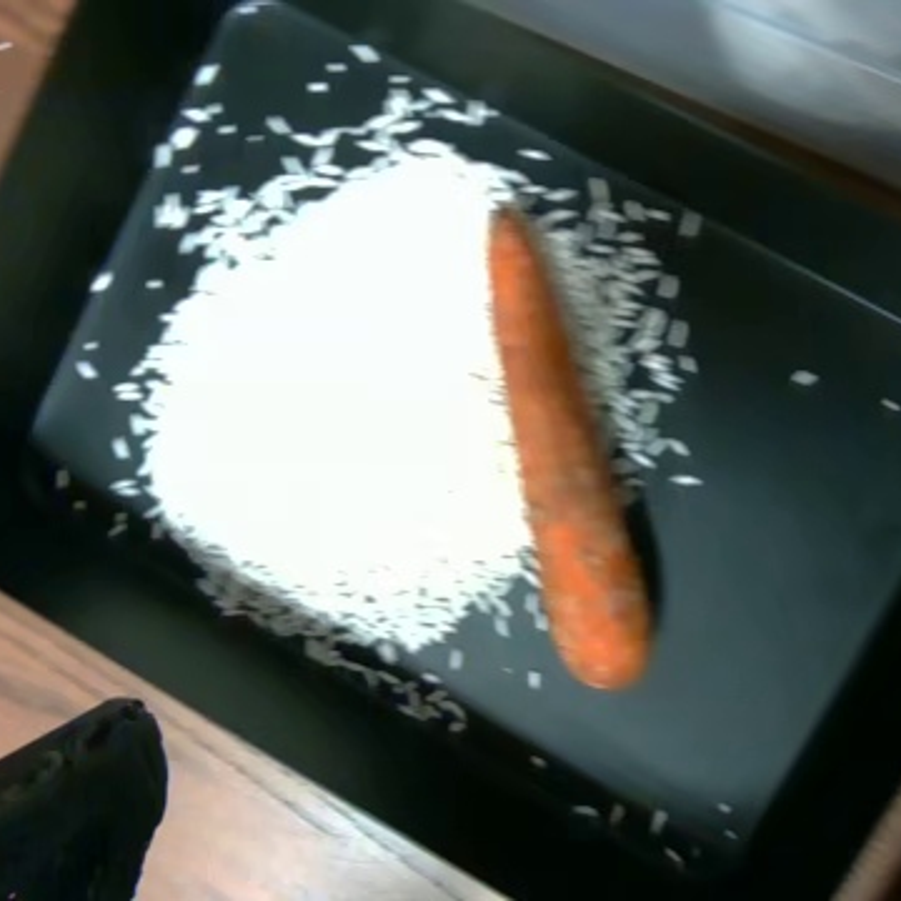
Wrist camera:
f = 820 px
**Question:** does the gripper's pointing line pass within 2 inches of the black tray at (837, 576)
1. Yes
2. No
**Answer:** 2

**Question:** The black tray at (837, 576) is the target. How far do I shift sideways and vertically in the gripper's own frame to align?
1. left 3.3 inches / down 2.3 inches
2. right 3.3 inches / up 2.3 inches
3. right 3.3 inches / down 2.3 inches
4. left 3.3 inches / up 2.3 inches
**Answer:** 3

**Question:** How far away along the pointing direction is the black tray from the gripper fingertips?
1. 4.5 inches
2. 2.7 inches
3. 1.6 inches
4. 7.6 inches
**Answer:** 1

